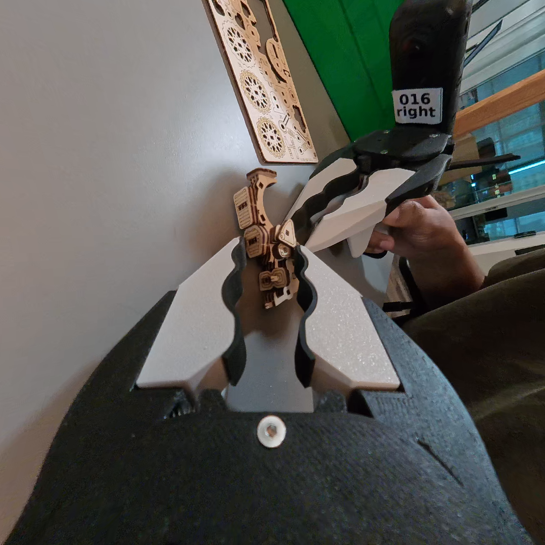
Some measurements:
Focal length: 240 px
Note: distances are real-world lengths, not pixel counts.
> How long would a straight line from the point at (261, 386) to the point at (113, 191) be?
roughly 132 mm
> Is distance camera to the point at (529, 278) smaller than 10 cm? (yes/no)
no
